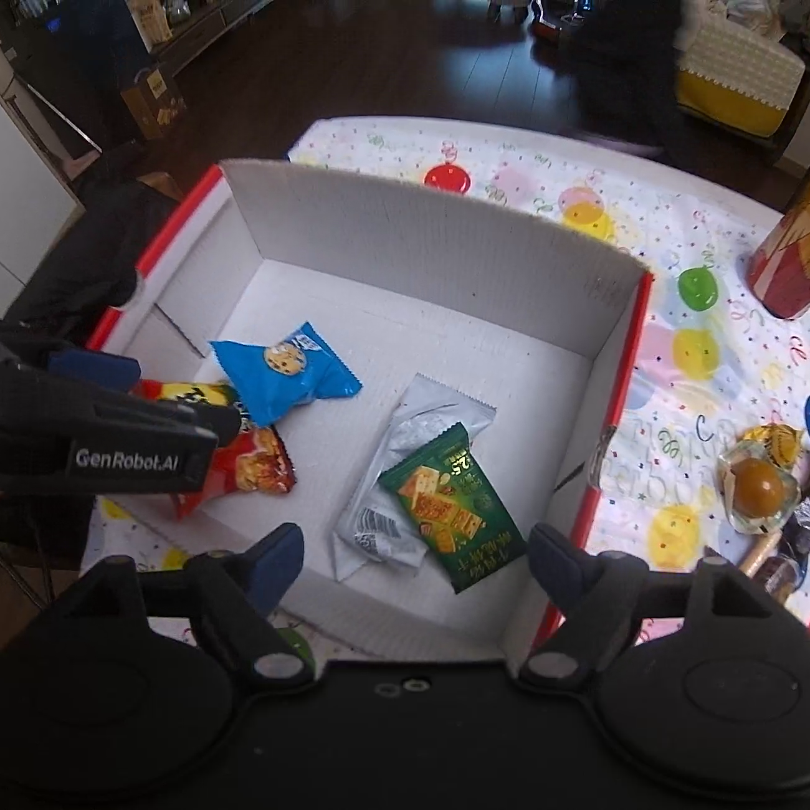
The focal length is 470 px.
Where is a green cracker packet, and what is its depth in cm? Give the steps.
Pixel: (439, 485)
Endpoints: (420, 535), (491, 487)
Size in the image = √((491 − 420)² + (535 − 487)²) = 86 px
True size ≈ 4.8 cm
Depth = focal length × true size / size in the image = 470 × 4.8 / 86 = 26.2 cm
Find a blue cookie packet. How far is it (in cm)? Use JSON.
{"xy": [301, 369], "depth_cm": 27.4}
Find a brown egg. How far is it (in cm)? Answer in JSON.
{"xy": [757, 496], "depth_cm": 24.8}
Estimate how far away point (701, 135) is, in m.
1.381
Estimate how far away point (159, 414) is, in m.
0.122
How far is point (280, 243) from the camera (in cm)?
32.7
